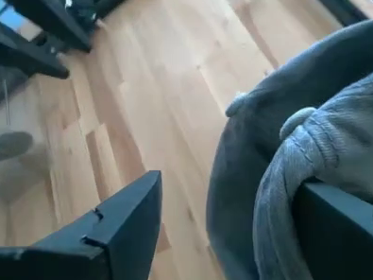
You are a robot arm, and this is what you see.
[request] I'm checking: the point at column 208, row 58 further than 1 meter from the camera? Answer yes or no.
[reply] No
[request] Depth to the point at column 85, row 232, please. (in m) Tell me briefly.
[reply] Depth: 0.064 meters.
[request] camera to the point at column 150, row 277 distance pls
(in m) Tell me briefly.
[reply] I'd say 0.393 meters.
[request] Give me the depth of the point at column 197, row 231. (in m) Tell me briefly.
[reply] It's 0.381 meters away.
[request] Give me the range from the camera to the point at column 74, row 0. (in m) Tell me briefly.
[reply] It's roughly 0.605 meters from the lens.
[request] Can you tell how far the point at column 203, row 183 is from the camera in m? Tell me briefly.
[reply] 0.396 meters or so.
[request] What's the distance to the point at column 41, row 134 from the camera position in m? Tell me briefly.
[reply] About 0.592 meters.
